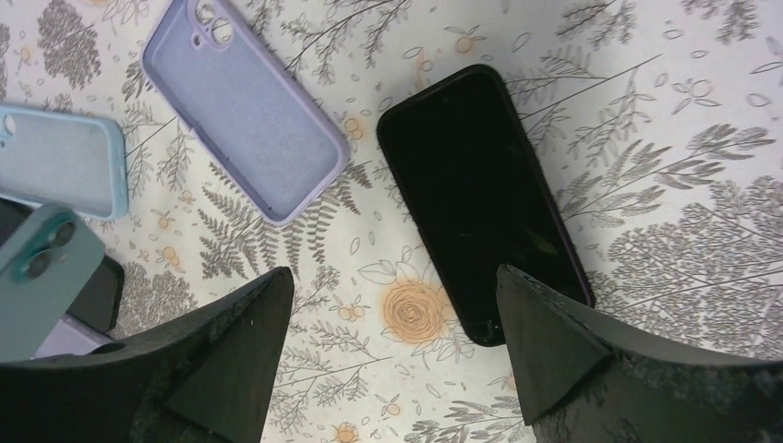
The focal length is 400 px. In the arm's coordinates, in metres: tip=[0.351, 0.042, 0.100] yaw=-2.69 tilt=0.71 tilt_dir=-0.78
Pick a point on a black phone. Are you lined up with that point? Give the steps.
Black phone: pixel (452, 138)
Spot straight below the gripper: (437, 227)
Gap right in the picture ~ 0.007 m
Gap up in the picture ~ 0.050 m
Picture right, in the arm's axes = (cos(yaw), sin(yaw)) = (cos(-2.69), sin(-2.69)) = (-0.900, -0.436)
Picture up, in the arm's axes = (-sin(yaw), cos(yaw)) = (0.436, -0.900)
Move = gap right * picture right + gap up * picture up = 0.007 * (-0.900, -0.436) + 0.050 * (0.436, -0.900) = (0.015, -0.048) m
Target = tip + move = (0.351, 0.042) + (0.015, -0.048) = (0.366, -0.006) m
Length of the move = sqrt(0.015**2 + (-0.048)**2) = 0.050 m
Lined up (within 0.02 m)? 0.050 >= 0.02, so no
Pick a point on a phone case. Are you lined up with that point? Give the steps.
Phone case: pixel (229, 89)
Spot straight below the gripper: (437, 227)
Gap right in the picture ~ -0.138 m
Gap up in the picture ~ 0.082 m
Picture right, in the arm's axes = (cos(yaw), sin(yaw)) = (cos(-2.69), sin(-2.69)) = (-0.900, -0.436)
Picture up, in the arm's axes = (-sin(yaw), cos(yaw)) = (0.436, -0.900)
Move = gap right * picture right + gap up * picture up = -0.138 * (-0.900, -0.436) + 0.082 * (0.436, -0.900) = (0.160, -0.014) m
Target = tip + move = (0.351, 0.042) + (0.160, -0.014) = (0.511, 0.028) m
Length of the move = sqrt(0.160**2 + (-0.014)**2) = 0.161 m
Lined up (within 0.02 m)? 0.161 >= 0.02, so no
